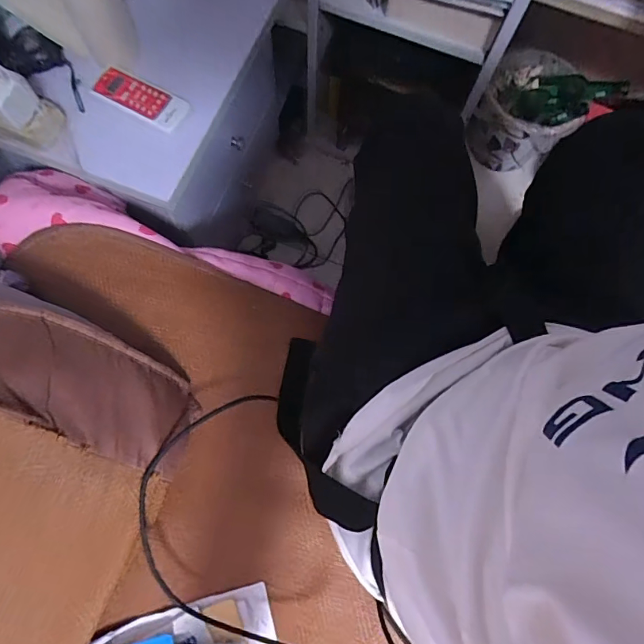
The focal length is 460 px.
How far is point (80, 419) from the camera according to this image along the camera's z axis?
433 millimetres

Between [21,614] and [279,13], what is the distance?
926 millimetres

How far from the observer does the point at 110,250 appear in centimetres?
56.8

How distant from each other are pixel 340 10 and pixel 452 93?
24.6 centimetres

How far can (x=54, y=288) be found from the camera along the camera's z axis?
542 millimetres

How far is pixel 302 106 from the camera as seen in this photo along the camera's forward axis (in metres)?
1.083

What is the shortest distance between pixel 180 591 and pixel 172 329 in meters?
0.288

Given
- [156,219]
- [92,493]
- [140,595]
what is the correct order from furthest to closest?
[156,219] > [140,595] > [92,493]

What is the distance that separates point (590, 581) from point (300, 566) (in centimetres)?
43.9

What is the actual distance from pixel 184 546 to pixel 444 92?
833mm

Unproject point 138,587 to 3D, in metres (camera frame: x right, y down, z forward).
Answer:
(-0.201, 0.291, 0.515)

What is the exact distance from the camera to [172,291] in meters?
0.570

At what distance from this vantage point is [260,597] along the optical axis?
0.505m

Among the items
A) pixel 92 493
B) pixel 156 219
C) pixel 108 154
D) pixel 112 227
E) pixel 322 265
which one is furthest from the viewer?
pixel 322 265

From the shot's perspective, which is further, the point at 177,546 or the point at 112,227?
the point at 112,227

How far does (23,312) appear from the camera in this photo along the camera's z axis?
0.437 m

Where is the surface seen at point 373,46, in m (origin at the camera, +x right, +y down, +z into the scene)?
(0.094, -0.503, 0.814)

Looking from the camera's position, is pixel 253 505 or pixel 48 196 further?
pixel 48 196

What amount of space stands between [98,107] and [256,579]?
24.27 inches

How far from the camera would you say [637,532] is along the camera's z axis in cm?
13.5

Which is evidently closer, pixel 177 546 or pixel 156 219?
pixel 177 546

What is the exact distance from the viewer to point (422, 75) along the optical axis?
0.817m

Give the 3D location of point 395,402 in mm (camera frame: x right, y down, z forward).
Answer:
(58, 63, 362)
